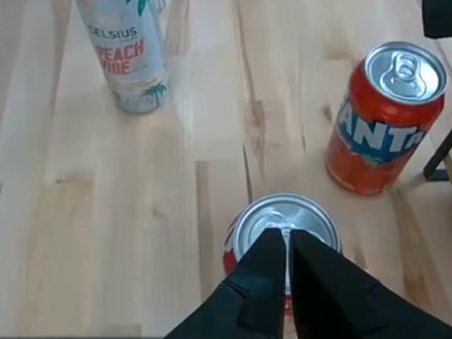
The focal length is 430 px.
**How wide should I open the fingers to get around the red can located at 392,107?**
6.0 centimeters.

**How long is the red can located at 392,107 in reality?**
12.2 centimeters.

